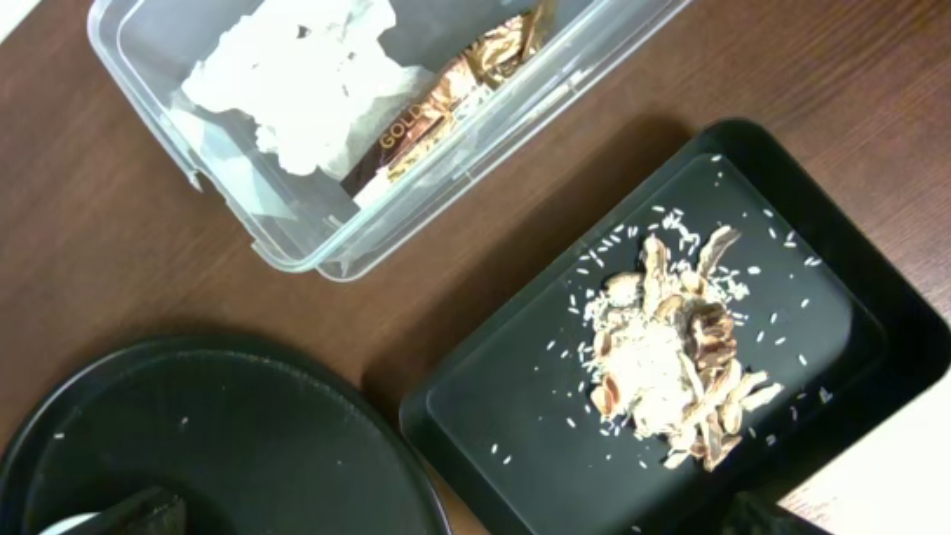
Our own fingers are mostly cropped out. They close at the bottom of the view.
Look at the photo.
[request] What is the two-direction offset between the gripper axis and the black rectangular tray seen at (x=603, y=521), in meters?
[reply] Right by 0.099 m and down by 0.207 m.
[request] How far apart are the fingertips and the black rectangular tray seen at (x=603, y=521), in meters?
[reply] Around 0.309 m.
